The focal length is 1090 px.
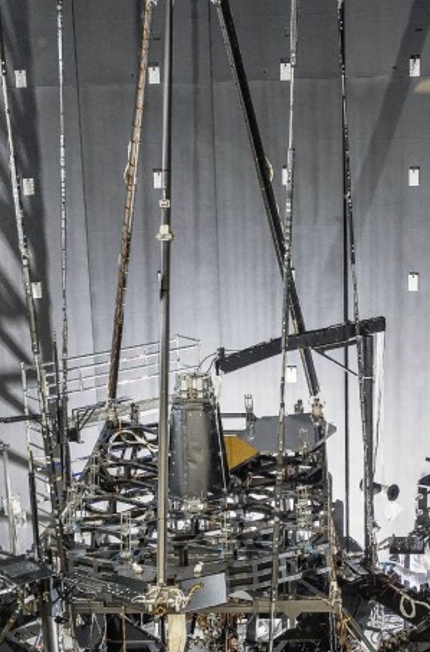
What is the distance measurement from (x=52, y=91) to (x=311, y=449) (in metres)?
6.28

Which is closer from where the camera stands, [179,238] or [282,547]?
[282,547]

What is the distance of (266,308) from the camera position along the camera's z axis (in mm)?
13628

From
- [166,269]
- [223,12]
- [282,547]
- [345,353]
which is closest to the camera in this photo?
[166,269]

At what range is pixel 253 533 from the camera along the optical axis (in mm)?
7566

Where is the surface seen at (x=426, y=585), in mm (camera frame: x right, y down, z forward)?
(2049, 2505, 10393)

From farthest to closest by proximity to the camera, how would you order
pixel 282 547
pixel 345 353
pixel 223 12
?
pixel 345 353
pixel 223 12
pixel 282 547

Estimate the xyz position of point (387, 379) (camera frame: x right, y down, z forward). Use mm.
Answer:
(2123, 655, 13371)

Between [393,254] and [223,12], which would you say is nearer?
[223,12]

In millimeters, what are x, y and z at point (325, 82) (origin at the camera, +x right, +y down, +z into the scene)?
(1313, -2871, 13145)

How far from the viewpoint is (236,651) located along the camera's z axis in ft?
28.7

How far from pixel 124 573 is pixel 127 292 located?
6.80 m

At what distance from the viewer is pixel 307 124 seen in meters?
13.2

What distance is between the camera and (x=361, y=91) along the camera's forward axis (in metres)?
13.0

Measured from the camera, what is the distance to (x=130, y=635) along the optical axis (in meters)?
10.0

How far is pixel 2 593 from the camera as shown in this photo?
9.65 meters

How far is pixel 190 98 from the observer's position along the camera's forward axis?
524 inches

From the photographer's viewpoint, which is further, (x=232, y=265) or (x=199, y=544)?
(x=232, y=265)

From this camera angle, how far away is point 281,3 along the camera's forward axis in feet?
43.1

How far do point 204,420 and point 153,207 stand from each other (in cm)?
615

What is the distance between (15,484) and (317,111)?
18.9 ft

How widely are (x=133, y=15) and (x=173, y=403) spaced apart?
6.82 meters

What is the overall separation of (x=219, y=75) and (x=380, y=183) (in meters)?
2.32
